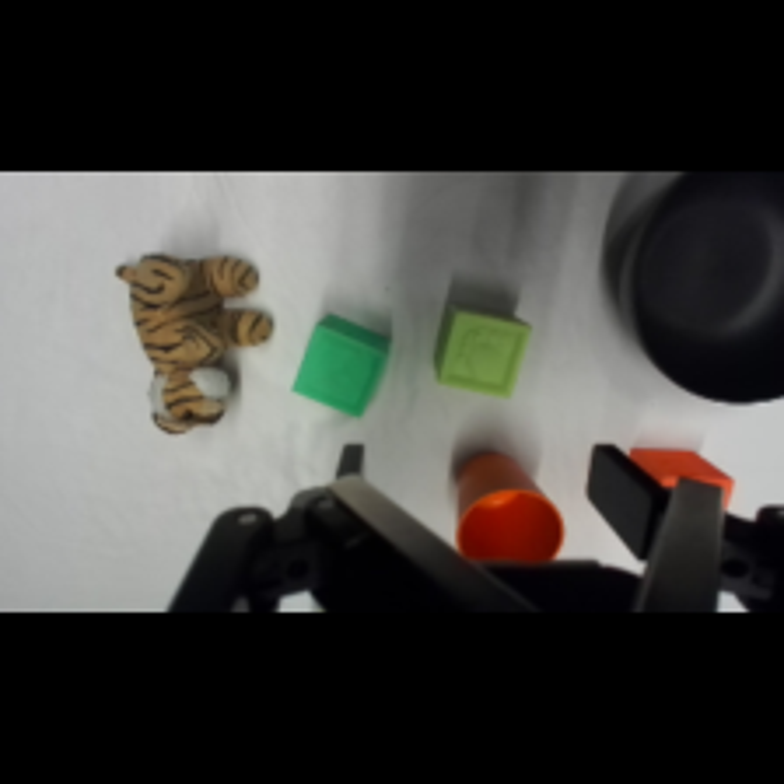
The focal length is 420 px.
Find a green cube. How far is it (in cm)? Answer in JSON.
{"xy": [341, 365], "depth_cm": 30.4}
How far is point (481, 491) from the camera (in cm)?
30.8
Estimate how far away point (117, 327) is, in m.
0.350
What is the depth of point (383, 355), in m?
0.303
